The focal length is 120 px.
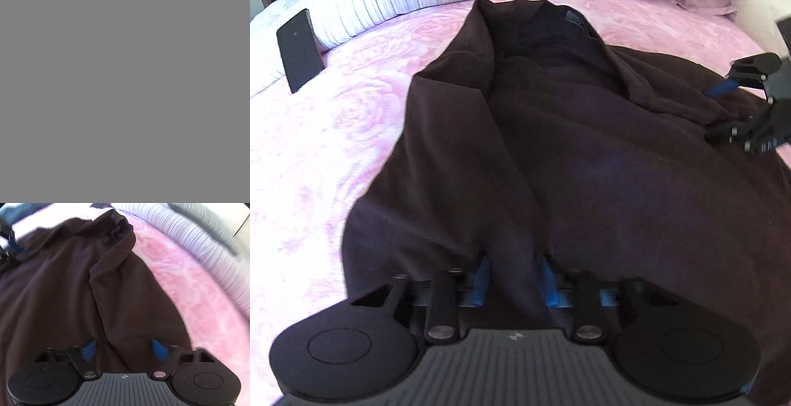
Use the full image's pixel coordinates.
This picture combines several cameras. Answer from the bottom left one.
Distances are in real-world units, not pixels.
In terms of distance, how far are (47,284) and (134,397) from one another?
6.84 inches

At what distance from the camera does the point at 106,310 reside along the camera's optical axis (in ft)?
0.47

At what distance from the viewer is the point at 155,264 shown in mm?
244

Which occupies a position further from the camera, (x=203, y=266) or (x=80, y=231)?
(x=203, y=266)

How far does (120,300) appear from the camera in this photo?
14.9cm

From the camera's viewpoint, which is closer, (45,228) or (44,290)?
(44,290)

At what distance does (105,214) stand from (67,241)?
111 millimetres

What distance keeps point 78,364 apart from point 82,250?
20.5 centimetres

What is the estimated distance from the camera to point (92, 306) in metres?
0.15

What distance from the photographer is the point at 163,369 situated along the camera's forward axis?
5.9cm

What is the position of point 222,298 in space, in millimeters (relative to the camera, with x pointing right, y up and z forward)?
(312, 26, 282)

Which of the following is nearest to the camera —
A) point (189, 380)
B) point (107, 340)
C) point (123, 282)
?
point (189, 380)

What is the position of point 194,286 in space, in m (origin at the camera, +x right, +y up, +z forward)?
(0.168, 0.046, 0.250)

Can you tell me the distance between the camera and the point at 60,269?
16.8cm

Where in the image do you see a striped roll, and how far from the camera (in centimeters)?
[204,241], 27.4 centimeters

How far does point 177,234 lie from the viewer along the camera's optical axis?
0.32 metres

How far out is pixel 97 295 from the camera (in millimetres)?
155
